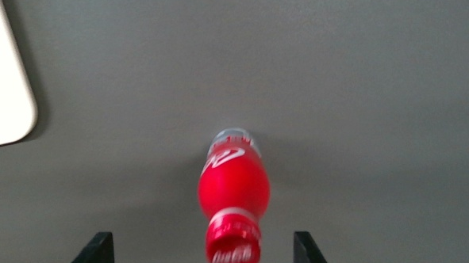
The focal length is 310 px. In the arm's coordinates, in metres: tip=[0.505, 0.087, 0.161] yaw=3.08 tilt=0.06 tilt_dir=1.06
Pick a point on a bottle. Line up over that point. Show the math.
Bottle: at (233, 192)
Where the gripper would land: (200, 237)
Gap right in the picture ≈ 0.017 m
Gap up in the picture ≈ 0.014 m
Picture right, in the arm's axes = (cos(yaw), sin(yaw)) = (cos(3.08), sin(3.08)) = (-0.998, 0.062)
Picture up, in the arm's axes = (-sin(yaw), cos(yaw)) = (-0.062, -0.998)
Move = gap right × picture right + gap up × picture up = 0.017 × (-0.998, 0.062) + 0.014 × (-0.062, -0.998) = (-0.018, -0.013) m
New position = tip + move = (0.505, 0.087) + (-0.018, -0.013) = (0.487, 0.074) m
Length of the move = √((-0.018)² + (-0.013)²) = 0.022 m
Lined up to begin with (within 0.02 m)? 0.022 ≥ 0.02, so no
